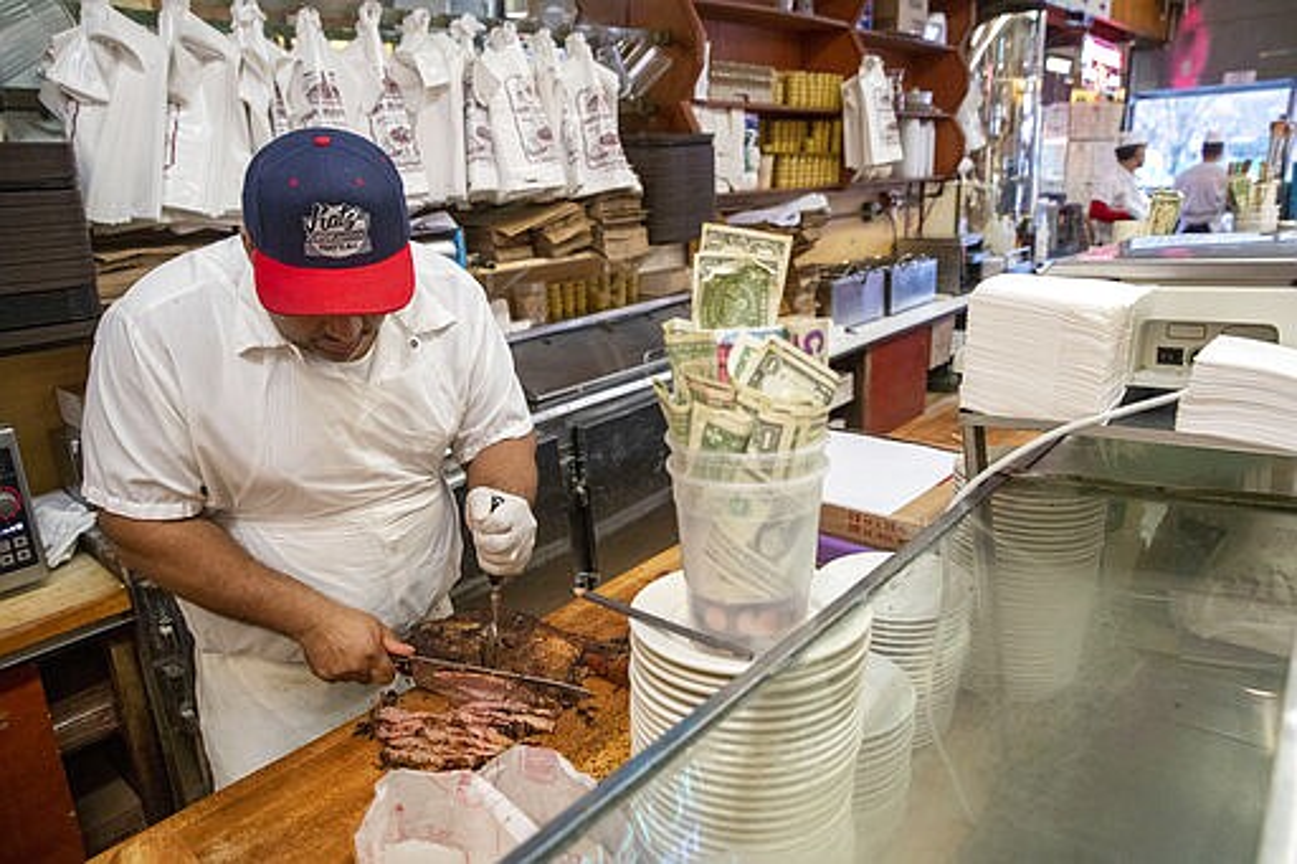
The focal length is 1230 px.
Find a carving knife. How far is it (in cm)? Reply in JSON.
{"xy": [487, 670], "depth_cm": 148.3}
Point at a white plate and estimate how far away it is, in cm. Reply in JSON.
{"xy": [718, 662], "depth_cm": 103.3}
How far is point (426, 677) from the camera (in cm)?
150.5
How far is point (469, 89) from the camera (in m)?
2.57
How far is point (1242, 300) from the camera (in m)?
1.41
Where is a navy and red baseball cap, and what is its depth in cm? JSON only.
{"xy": [328, 226], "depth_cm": 143.3}
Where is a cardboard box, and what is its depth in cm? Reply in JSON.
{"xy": [880, 485], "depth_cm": 186.6}
